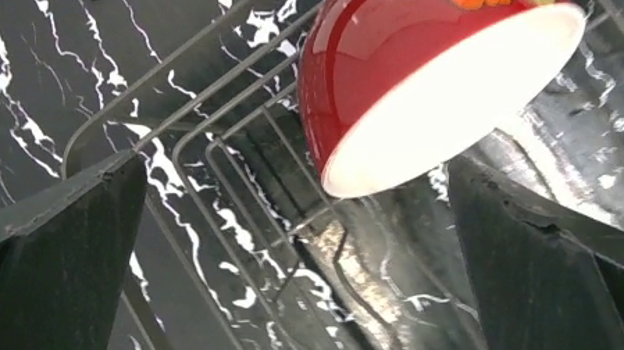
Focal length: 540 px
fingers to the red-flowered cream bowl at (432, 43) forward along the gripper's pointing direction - 1.5 inches.
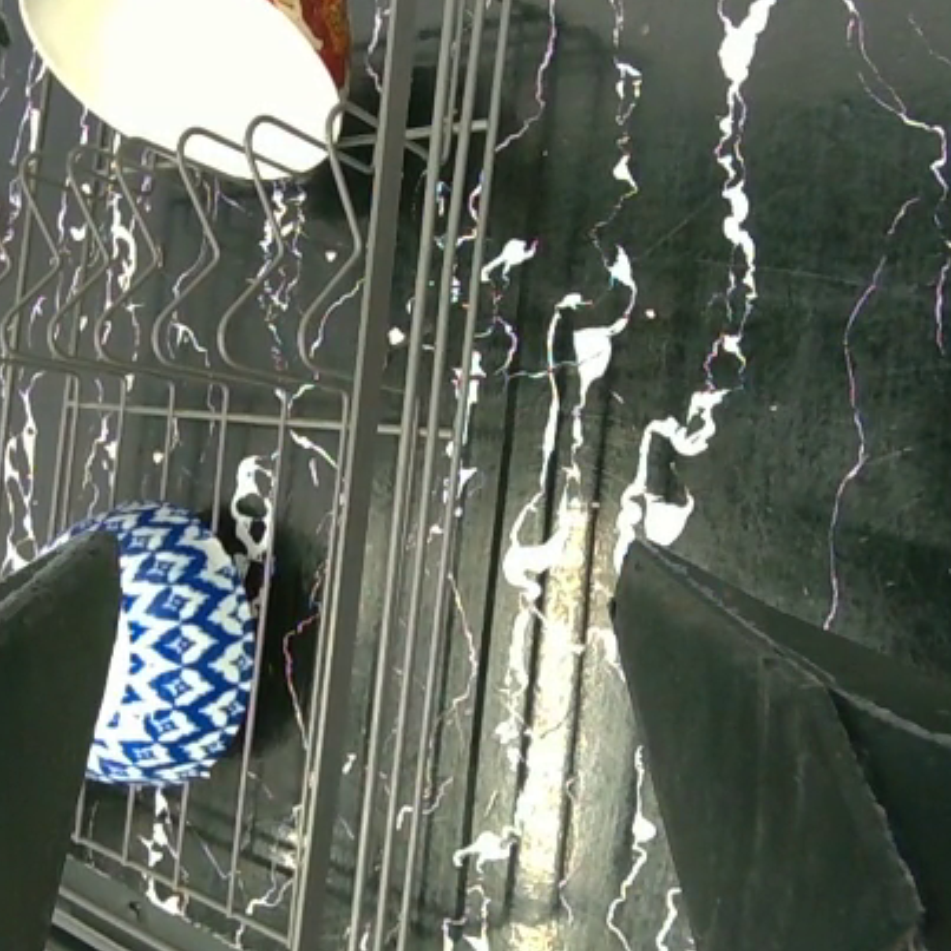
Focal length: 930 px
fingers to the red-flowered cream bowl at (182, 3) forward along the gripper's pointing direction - 8.2 inches.
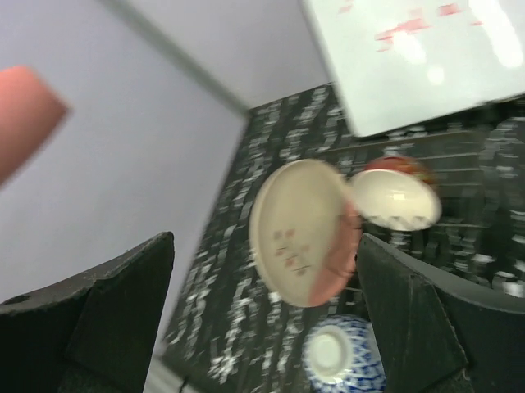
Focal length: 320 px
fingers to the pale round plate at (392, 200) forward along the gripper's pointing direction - 7.7 inches.
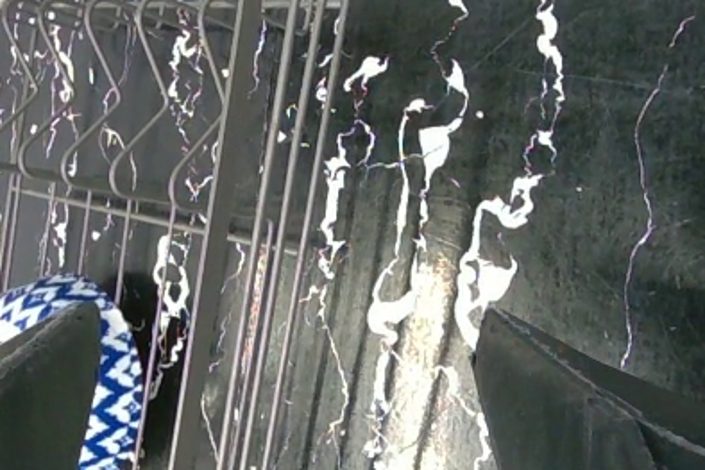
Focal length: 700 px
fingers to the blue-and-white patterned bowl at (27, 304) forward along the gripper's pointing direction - 4.5 inches.
